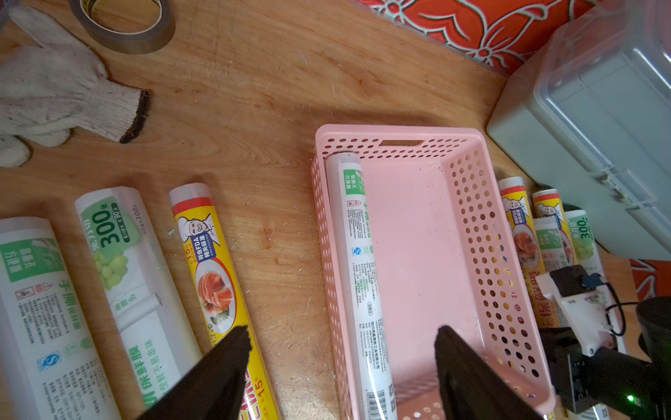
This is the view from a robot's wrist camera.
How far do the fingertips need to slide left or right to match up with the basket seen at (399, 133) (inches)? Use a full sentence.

The left/right displacement of the basket seen at (399, 133) relative to the tool tip is 3.0 in to the right.

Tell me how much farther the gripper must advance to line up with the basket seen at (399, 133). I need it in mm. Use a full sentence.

To be level with the basket seen at (399, 133), the gripper must still advance 239 mm.

